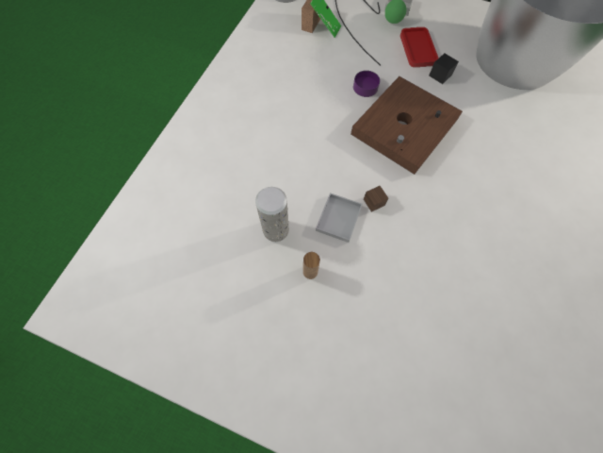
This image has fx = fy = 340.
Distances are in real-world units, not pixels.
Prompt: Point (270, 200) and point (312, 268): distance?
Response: 13.5 centimeters

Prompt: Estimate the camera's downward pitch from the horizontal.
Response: 67°

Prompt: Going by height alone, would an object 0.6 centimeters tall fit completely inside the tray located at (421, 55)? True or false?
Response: true

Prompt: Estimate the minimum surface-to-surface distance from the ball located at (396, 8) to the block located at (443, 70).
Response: 16.7 centimeters

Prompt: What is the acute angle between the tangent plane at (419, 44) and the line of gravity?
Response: 90°

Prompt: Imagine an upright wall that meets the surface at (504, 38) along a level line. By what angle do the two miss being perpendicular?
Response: 85°

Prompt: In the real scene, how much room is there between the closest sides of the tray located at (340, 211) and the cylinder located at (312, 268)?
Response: 6.9 centimeters

